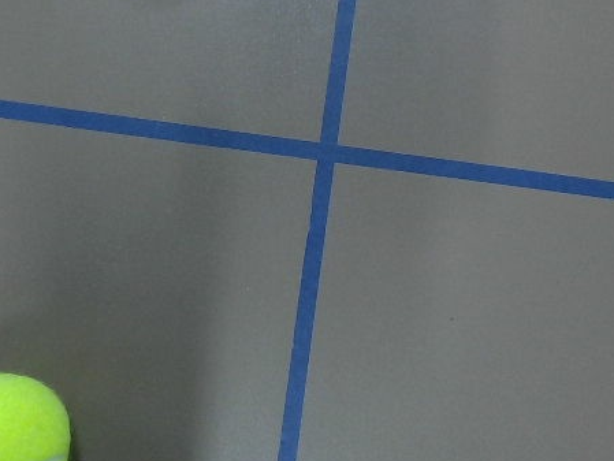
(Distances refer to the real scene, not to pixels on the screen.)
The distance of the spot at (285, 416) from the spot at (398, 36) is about 22.5cm.
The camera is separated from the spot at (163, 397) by 35.1cm.
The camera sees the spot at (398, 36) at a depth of 36.1cm.
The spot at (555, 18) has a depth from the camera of 36.6cm.
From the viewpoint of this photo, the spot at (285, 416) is 35.4cm away.
